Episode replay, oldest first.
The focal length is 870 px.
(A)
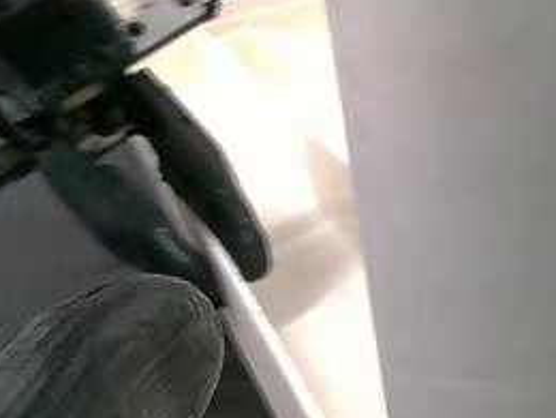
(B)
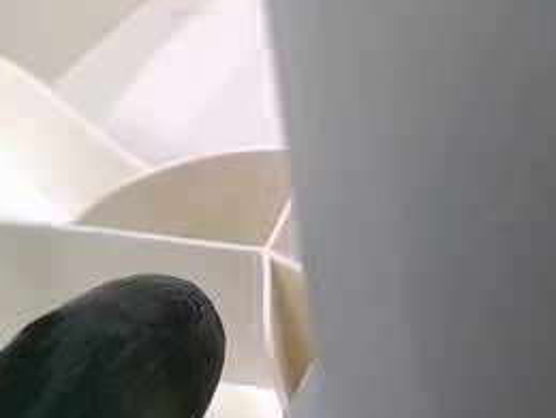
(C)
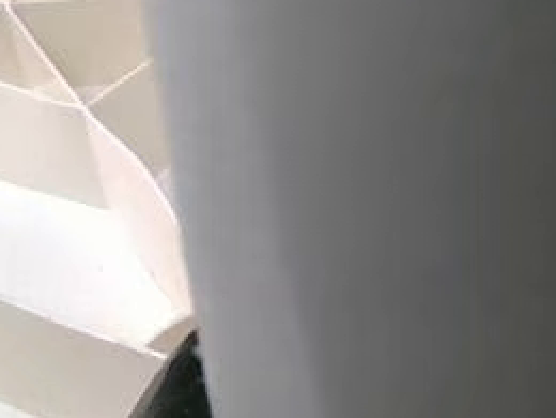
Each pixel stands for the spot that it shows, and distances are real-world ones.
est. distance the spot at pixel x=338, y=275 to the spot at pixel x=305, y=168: 0.7 cm
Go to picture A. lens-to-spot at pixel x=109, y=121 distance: 27.3 cm
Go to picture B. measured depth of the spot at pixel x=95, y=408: 7.1 cm
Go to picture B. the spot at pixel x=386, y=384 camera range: 6.0 cm
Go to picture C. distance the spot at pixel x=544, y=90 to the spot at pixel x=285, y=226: 1.8 cm
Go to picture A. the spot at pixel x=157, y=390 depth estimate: 8.2 cm
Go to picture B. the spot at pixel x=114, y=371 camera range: 7.4 cm
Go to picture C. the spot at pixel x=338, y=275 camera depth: 5.3 cm
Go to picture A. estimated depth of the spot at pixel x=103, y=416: 7.2 cm
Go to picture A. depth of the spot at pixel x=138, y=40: 28.6 cm
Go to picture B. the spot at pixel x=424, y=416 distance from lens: 5.8 cm
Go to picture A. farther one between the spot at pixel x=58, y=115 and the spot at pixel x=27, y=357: the spot at pixel x=58, y=115
